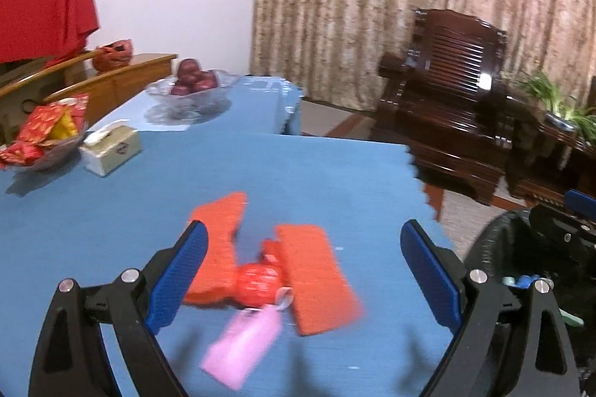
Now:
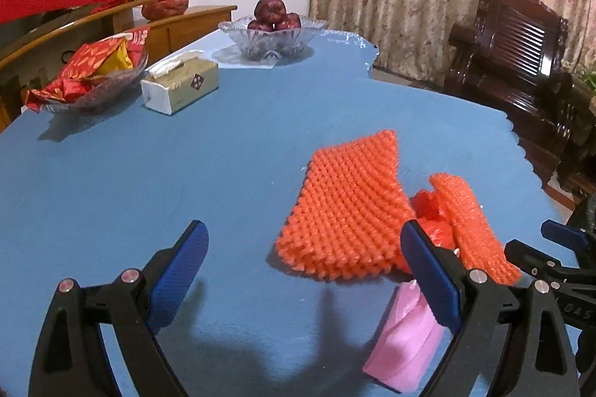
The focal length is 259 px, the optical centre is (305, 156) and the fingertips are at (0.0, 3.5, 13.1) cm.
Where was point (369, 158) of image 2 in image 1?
[218, 216]
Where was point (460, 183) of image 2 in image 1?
[306, 231]
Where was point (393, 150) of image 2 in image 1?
[236, 210]
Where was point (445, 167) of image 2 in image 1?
[311, 212]
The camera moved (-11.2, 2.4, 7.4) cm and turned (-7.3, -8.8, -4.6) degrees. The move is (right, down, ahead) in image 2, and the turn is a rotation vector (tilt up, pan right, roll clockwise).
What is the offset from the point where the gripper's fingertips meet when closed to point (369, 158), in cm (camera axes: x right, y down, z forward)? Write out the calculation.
Match in image 1: (218, 216)
Lens distortion: too large to triangulate
Estimated depth ≈ 22.0 cm
Right of the camera ≈ 5.6 cm
Down from the camera ≈ 0.2 cm
Offset = (right, down, depth) - fingertips = (5.6, 0.2, 22.0) - (0.0, 3.5, 13.1) = (5.6, -3.3, 8.9) cm
Between the fingers? no
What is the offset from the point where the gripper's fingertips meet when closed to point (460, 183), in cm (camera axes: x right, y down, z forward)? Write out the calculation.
Match in image 1: (306, 231)
Lens distortion: too large to triangulate
Estimated depth ≈ 22.2 cm
Right of the camera ≈ 15.4 cm
Down from the camera ≈ 2.8 cm
Offset = (right, down, depth) - fingertips = (15.4, 2.8, 22.2) - (0.0, 3.5, 13.1) = (15.4, -0.7, 9.1) cm
Between the fingers? no
